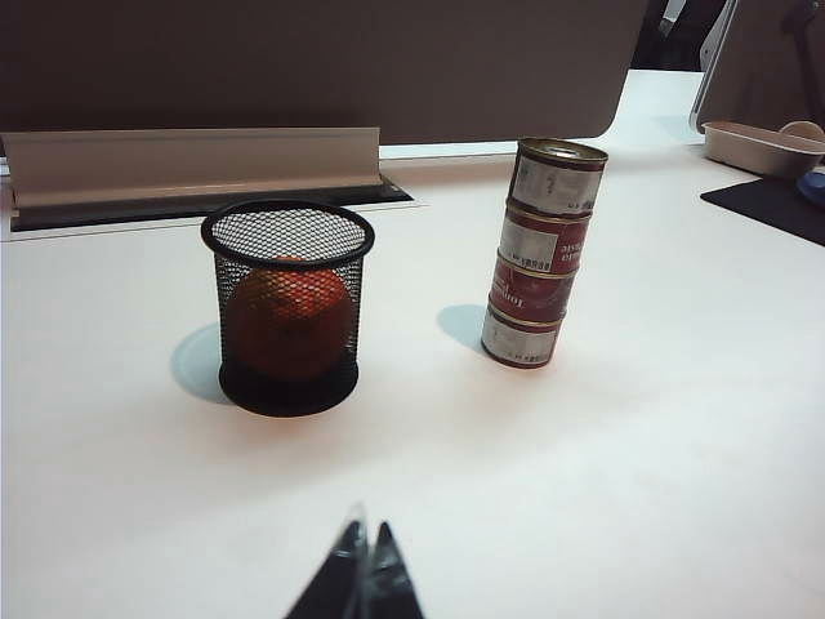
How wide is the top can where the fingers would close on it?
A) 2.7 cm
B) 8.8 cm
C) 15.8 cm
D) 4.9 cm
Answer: D
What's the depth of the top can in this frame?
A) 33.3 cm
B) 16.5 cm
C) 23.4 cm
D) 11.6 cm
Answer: A
